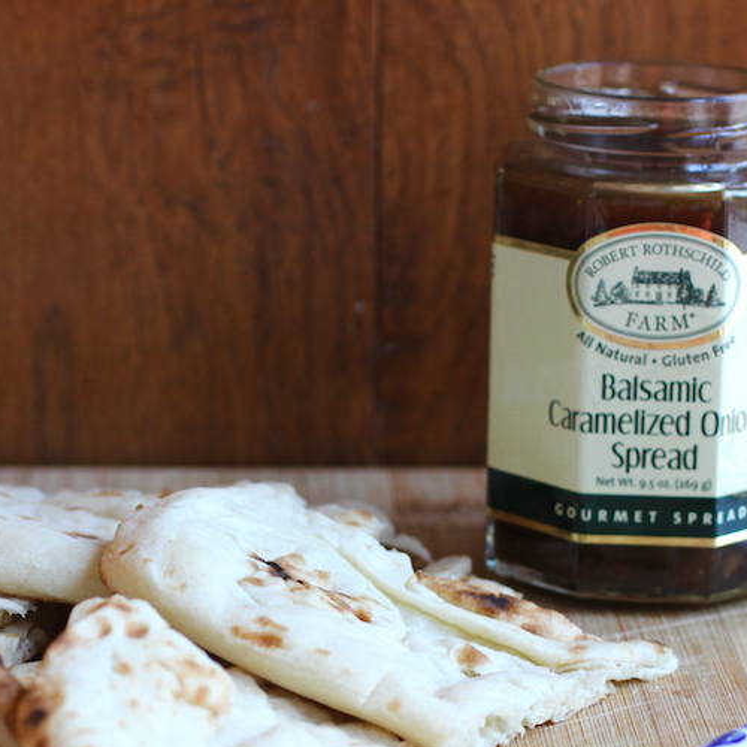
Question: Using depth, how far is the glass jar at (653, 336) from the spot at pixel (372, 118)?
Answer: About 13.4 cm

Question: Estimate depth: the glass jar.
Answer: About 42.5 cm

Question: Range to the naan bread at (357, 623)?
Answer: About 39.4 cm

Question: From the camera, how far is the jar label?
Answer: About 42.9 cm

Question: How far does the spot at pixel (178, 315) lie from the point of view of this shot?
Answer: About 54.5 cm

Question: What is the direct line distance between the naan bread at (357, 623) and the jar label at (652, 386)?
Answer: About 8.6 cm

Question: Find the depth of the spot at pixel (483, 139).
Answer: About 52.8 cm

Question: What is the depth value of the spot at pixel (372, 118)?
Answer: About 52.7 cm

